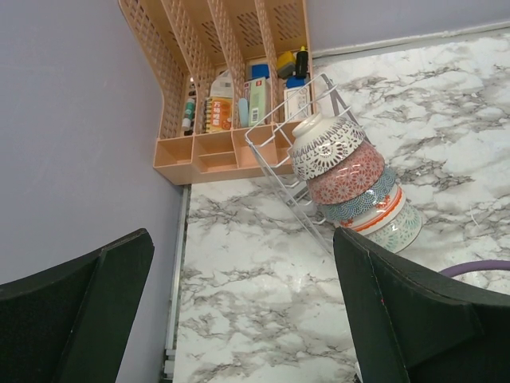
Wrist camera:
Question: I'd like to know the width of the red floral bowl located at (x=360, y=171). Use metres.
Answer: I'd estimate 0.047 metres.

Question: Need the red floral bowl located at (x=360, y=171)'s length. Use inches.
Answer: Somewhere around 4.2 inches.

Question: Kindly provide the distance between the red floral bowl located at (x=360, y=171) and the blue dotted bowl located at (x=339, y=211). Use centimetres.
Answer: Just about 6.4 centimetres.

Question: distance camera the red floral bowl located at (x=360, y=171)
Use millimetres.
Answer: The camera is 397 millimetres from the red floral bowl located at (x=360, y=171).

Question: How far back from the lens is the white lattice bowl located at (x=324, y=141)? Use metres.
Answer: The depth is 0.391 metres.

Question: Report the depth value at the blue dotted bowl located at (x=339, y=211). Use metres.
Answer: It's about 0.426 metres away.

